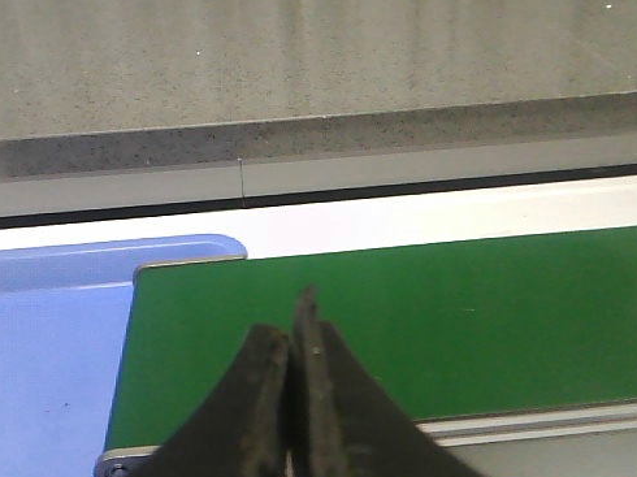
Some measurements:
- Is pixel (293, 296) further back in the scene than pixel (349, 456)?
- Yes
- Pixel (542, 72) — depth?
- 63.8 cm
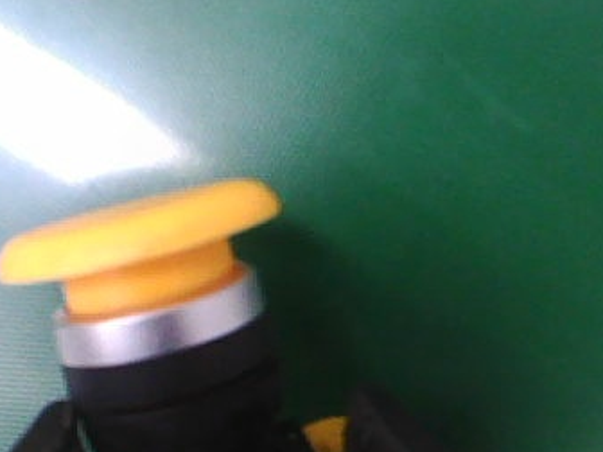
- Pixel (433, 343) — depth?
- 16.5 cm
